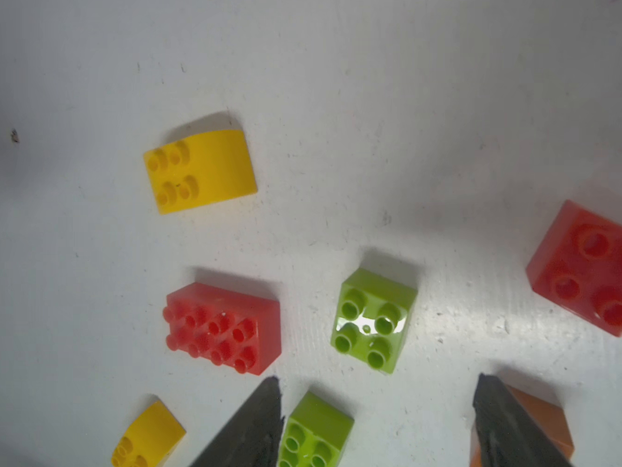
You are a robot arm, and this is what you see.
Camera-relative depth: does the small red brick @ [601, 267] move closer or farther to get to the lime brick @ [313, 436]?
Farther.
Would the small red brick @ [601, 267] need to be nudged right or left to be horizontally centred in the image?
Left.
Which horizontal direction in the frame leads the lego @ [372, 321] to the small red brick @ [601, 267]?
Right.
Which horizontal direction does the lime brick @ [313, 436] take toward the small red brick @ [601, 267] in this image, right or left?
Right.
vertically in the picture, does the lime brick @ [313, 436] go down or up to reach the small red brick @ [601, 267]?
Up.
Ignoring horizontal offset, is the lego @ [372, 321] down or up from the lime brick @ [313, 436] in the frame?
Up.
